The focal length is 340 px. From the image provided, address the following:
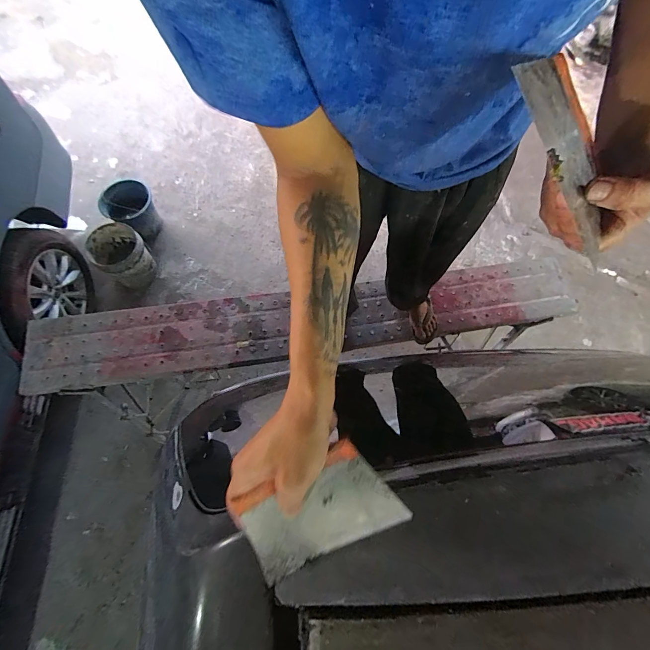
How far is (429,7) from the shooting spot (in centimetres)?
19.2

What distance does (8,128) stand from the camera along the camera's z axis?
147.7 centimetres

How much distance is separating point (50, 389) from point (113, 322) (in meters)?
0.27

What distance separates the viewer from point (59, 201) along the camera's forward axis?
1832mm

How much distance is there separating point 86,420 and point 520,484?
214.2 cm

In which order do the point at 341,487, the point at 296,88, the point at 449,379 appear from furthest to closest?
the point at 449,379 → the point at 341,487 → the point at 296,88

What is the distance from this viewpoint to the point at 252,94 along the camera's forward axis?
245mm

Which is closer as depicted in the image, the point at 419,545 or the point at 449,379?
the point at 419,545

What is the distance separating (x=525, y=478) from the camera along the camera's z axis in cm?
35.6

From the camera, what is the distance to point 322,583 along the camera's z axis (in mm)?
321

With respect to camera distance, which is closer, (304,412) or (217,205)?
(304,412)

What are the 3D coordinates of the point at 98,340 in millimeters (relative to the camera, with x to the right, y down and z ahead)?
(-742, 51, 1125)

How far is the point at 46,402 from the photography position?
68.64 inches

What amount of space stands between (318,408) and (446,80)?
26.0cm

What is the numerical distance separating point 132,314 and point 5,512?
3.863 ft

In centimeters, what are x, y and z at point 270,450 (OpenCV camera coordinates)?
(-4.4, 10.1, 27.7)

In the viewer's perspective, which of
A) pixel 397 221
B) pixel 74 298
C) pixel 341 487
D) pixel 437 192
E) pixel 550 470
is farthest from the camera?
pixel 74 298

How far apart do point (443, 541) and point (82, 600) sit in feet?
6.89

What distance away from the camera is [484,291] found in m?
1.34

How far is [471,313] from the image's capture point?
1.30 meters

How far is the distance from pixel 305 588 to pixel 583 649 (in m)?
0.25

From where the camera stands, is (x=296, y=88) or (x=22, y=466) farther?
(x=22, y=466)

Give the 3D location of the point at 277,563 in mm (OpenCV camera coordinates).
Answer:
(-44, 223, 322)
